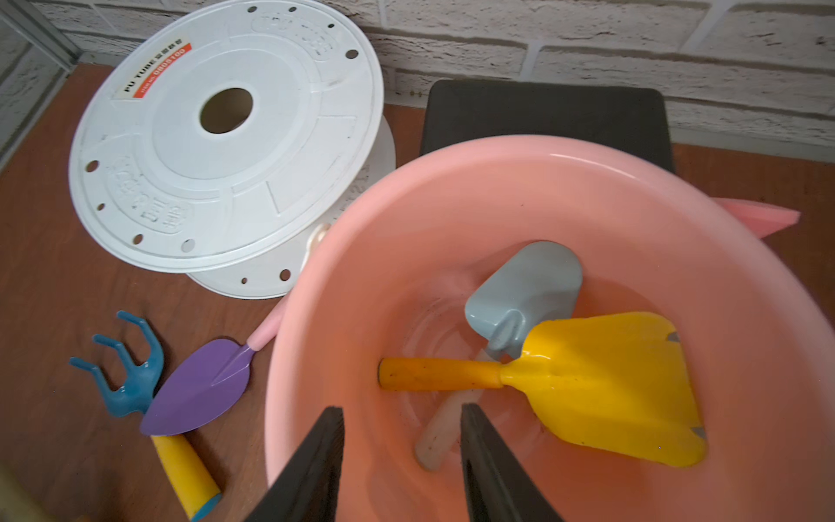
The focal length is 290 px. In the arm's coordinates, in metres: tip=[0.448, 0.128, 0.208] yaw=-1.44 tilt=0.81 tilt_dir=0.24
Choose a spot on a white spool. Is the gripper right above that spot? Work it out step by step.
White spool: pixel (230, 124)
Where the gripper would land: (421, 395)
Offset right in the image: about -0.189 m
Offset up in the image: about 0.228 m
Image right, in the arm's axes = (cos(yaw), sin(yaw)) = (cos(-1.44), sin(-1.44)) = (0.130, -0.991)
Image up, in the arm's axes = (-sin(yaw), cos(yaw)) = (0.991, 0.130)
Move = offset right * image right + offset up * image up = -0.189 * (0.130, -0.991) + 0.228 * (0.991, 0.130) = (0.201, 0.217) m
Target = tip + move = (0.448, 0.128) + (0.201, 0.217) = (0.649, 0.345) m
Length of the move = sqrt(0.201^2 + 0.217^2) = 0.296 m
Lined up (within 0.02 m)? 0.296 >= 0.02, so no
